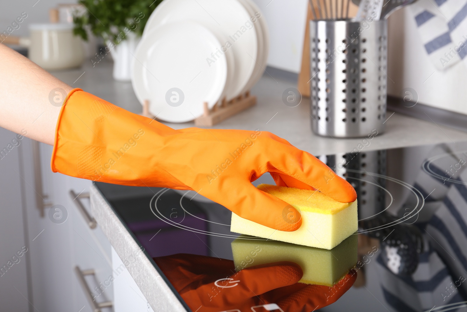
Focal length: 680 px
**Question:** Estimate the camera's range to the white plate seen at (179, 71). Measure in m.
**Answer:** Approximately 1.071 m.

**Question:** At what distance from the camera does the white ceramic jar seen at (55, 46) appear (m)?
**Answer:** Approximately 1.505 m.

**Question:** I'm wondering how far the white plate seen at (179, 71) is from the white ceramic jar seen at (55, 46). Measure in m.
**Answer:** Approximately 0.545 m.

